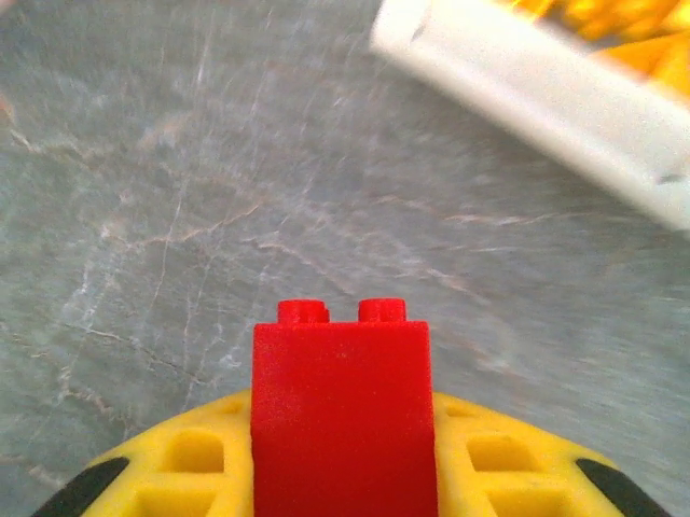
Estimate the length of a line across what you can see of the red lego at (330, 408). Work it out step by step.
Actual size: about 2.9 cm
Endpoints: (251, 410), (431, 407)
Size in the image = sqrt((431 - 251)^2 + (410 - 407)^2) = 180 px
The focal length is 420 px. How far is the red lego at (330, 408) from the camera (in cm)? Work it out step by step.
Distance from the camera = focal length * actual size / size in the image = 420 * 2.9 / 180 = 6.8 cm
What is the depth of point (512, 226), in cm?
15.7
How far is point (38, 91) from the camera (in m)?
0.18
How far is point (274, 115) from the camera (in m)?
0.17
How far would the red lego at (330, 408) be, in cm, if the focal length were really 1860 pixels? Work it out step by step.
Distance from the camera = focal length * actual size / size in the image = 1860 * 2.9 / 180 = 30.0 cm
